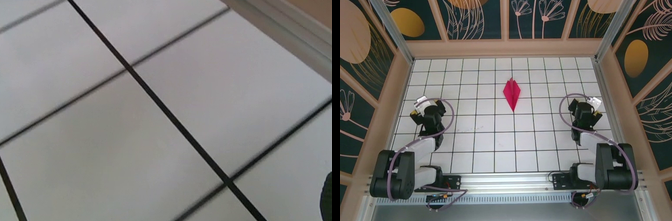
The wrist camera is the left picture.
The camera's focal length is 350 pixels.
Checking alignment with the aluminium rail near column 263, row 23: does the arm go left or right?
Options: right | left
right

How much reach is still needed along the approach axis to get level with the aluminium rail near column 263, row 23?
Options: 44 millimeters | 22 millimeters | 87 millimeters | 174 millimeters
174 millimeters

